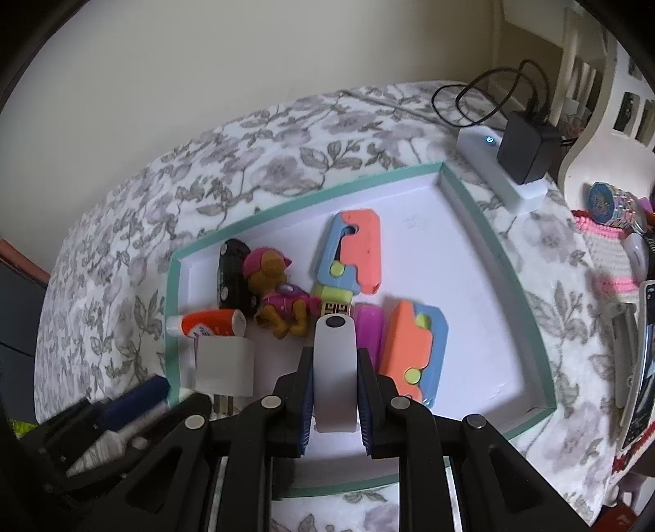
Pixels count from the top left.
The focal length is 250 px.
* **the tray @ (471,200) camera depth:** 181 millimetres
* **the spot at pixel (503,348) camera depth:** 158 millimetres
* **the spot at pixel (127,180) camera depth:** 431 millimetres
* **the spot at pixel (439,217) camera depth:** 209 millimetres
